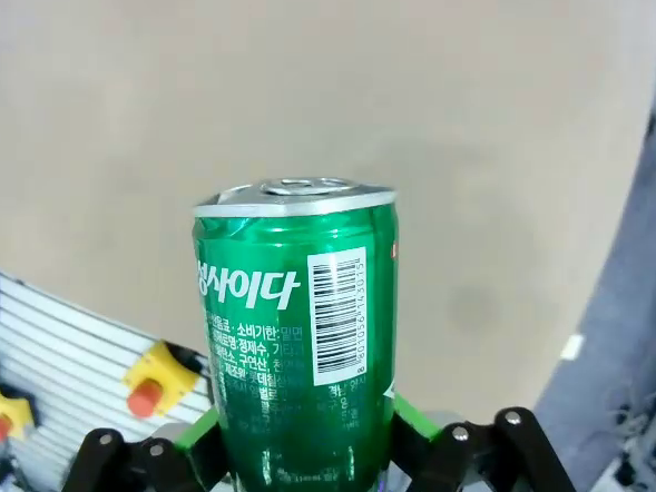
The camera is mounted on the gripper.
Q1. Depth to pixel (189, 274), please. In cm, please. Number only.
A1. 33.7

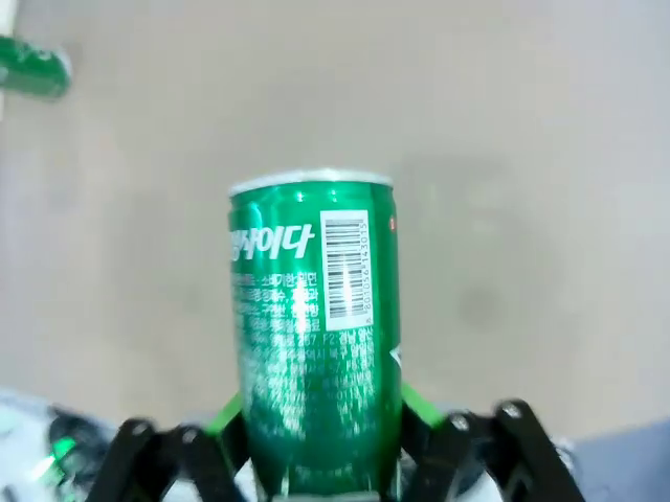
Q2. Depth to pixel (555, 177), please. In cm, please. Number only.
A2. 27.0

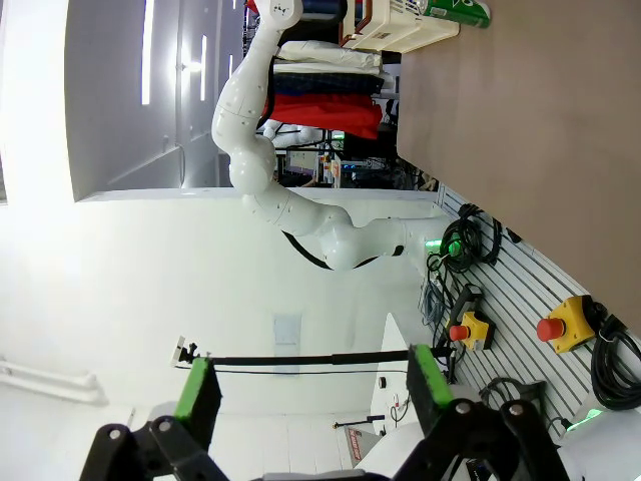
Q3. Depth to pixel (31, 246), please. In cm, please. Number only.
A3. 181.4

